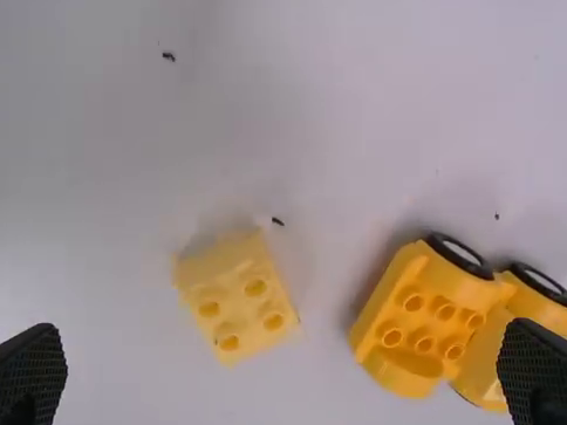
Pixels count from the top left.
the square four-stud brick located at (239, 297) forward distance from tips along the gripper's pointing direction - 1.8 in
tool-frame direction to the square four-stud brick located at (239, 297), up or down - down
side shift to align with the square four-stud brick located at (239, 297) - 0.6 in to the left
